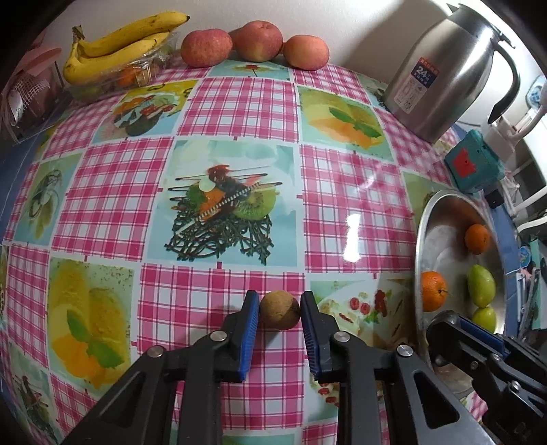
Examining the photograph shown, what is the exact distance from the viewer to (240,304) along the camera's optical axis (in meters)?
0.14

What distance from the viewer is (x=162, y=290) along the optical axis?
5.16 inches

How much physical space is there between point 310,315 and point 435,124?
33.9 cm

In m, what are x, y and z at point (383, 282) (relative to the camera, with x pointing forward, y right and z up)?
(0.160, 0.090, -0.035)

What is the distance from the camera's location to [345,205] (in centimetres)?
17.6

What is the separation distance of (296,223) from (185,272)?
0.09m

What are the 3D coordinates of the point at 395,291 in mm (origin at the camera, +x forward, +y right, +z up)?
(160, 103, -44)

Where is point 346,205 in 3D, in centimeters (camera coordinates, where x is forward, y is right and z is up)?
(17.6, 6.0, 3.1)

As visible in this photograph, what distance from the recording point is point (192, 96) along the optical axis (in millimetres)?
191

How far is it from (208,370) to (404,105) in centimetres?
37.1

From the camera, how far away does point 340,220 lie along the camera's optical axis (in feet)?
0.56

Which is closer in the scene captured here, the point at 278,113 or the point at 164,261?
the point at 164,261

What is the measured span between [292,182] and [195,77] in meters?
0.22

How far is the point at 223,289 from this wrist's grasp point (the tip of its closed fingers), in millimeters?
38

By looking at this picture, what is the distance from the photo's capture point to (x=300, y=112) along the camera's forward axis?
0.668 ft

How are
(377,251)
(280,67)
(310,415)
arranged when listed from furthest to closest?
1. (280,67)
2. (377,251)
3. (310,415)

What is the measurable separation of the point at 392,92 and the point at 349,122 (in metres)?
0.14

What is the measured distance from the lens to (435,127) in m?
0.22

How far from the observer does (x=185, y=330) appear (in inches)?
4.95

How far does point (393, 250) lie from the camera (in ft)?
0.56

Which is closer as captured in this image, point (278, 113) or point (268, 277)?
point (268, 277)

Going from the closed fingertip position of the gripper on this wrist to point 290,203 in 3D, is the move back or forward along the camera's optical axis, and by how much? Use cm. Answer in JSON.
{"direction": "forward", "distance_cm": 3.7}

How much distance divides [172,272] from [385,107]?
1.203 feet

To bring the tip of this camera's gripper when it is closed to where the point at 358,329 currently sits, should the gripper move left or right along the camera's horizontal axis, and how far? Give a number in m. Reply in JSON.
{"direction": "right", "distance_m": 0.064}

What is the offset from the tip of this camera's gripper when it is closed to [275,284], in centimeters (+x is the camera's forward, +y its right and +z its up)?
(1.6, -0.1, 0.4)

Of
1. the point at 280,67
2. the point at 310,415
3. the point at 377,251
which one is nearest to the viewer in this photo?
the point at 310,415

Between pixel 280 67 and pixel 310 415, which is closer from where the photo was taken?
pixel 310 415
